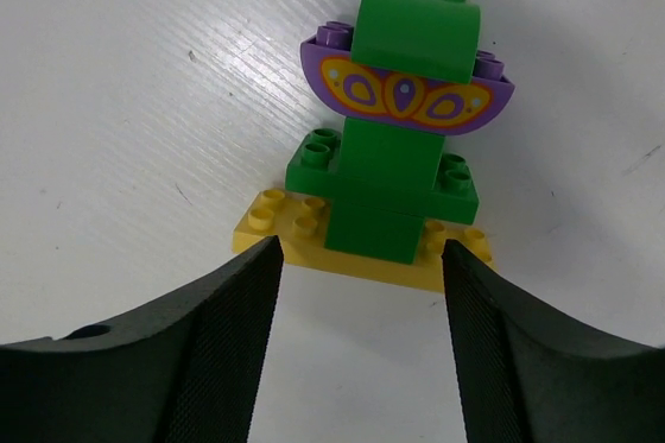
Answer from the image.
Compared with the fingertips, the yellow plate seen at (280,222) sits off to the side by 3.0 cm to the left.
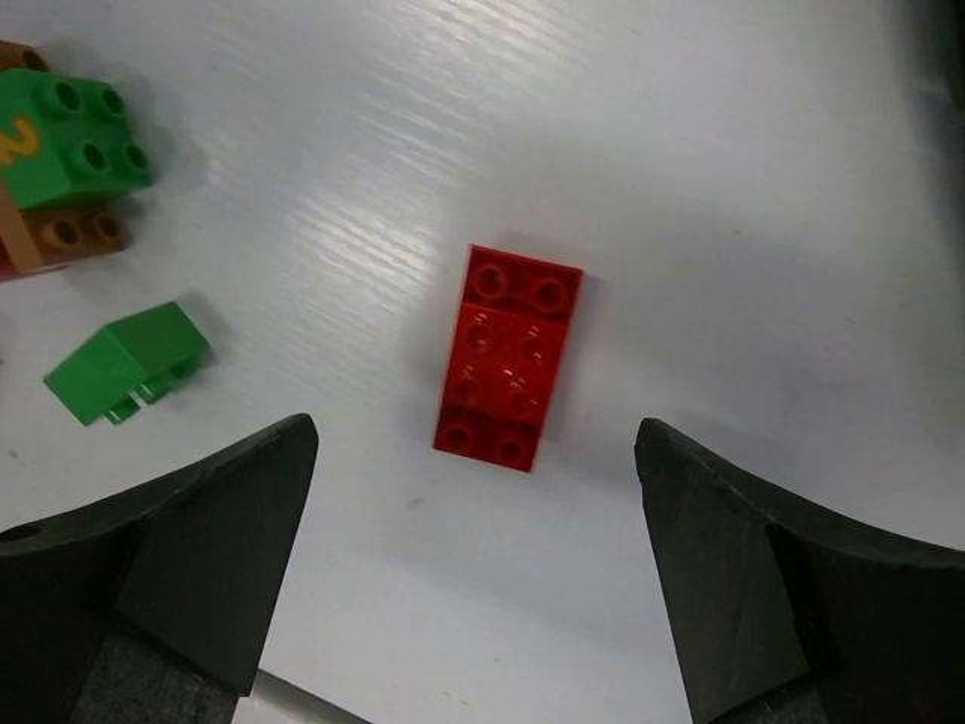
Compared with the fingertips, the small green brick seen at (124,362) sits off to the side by 10.3 cm to the left.
